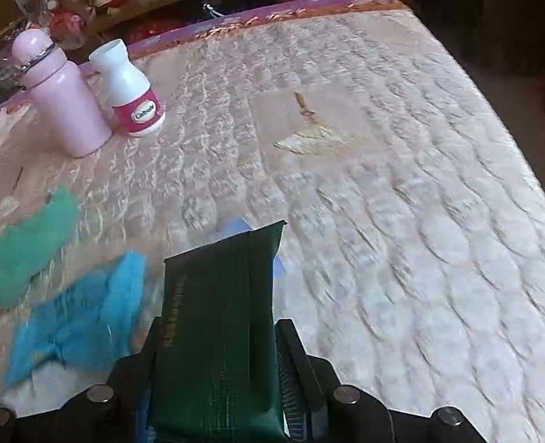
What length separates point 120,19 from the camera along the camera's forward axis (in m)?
1.139

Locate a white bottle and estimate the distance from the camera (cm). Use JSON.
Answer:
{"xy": [130, 92], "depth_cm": 32.9}

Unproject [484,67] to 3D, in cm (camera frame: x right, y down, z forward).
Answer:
(80.6, -56.3, 105.6)

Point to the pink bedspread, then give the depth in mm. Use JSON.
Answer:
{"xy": [414, 230], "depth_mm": 226}

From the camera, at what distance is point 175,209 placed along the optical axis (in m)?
0.285

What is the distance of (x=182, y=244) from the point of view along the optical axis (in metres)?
0.260

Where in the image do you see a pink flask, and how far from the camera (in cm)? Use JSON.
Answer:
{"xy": [60, 96], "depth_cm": 31.3}

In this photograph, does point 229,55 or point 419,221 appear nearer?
point 419,221

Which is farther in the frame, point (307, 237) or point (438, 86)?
point (438, 86)

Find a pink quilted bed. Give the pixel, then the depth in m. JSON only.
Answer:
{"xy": [414, 195], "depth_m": 0.243}

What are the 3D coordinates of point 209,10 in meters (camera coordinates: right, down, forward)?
(-0.216, -0.827, 1.192)

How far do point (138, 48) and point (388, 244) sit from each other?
0.602 metres

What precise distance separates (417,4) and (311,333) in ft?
5.366

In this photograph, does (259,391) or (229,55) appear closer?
(259,391)

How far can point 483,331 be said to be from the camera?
0.173 metres

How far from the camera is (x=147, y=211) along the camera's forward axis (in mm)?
289

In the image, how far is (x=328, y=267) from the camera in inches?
8.77

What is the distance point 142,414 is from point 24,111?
733mm

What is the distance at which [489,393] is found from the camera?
0.150 m

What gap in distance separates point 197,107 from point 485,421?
38.7cm

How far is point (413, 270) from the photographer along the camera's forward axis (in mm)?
208
